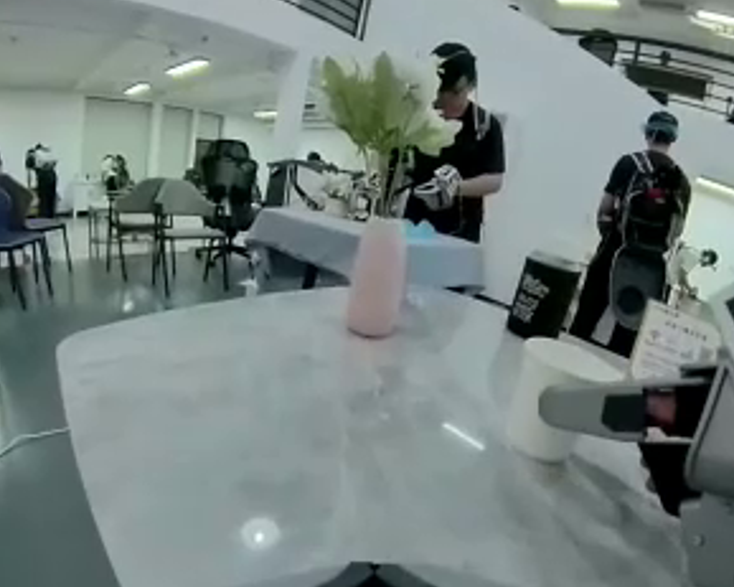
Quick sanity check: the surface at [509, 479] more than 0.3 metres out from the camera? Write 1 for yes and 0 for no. 0
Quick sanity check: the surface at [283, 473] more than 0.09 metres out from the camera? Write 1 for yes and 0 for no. 1
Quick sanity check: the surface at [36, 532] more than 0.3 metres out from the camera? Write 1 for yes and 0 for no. 1
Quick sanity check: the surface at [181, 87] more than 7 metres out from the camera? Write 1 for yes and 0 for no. 0
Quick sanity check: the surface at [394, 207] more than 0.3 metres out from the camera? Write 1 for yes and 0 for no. 1
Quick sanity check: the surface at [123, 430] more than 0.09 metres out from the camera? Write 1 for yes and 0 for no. 1
